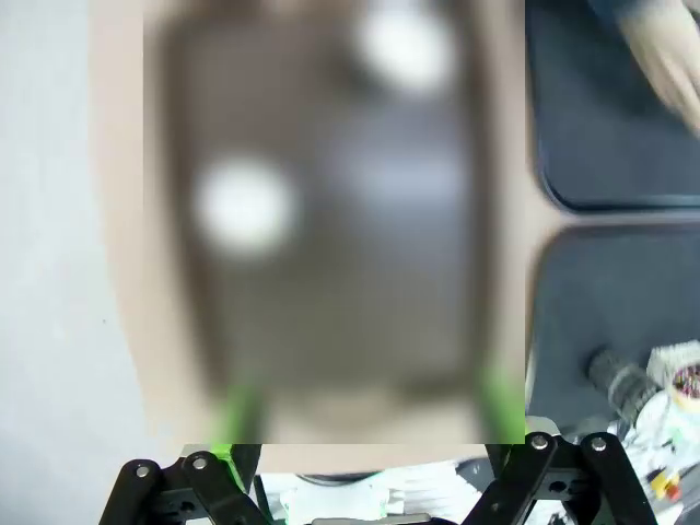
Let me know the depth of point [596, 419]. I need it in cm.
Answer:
43.0
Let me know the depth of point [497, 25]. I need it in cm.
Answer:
30.2
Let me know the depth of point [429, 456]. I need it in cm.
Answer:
43.1
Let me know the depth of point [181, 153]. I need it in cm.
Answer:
32.0
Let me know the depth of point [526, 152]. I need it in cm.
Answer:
33.6
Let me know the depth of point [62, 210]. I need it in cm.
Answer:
33.3
